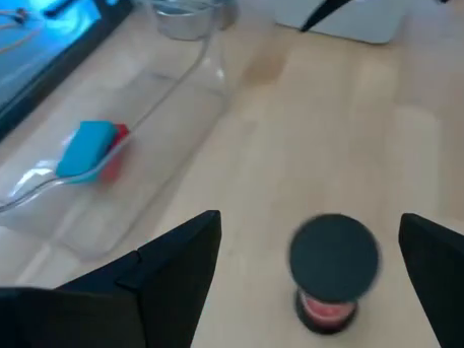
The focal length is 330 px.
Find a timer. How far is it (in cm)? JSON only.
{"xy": [334, 267], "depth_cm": 15.9}
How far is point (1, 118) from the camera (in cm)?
38.4
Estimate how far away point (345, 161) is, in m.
0.32
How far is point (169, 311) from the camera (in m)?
0.07
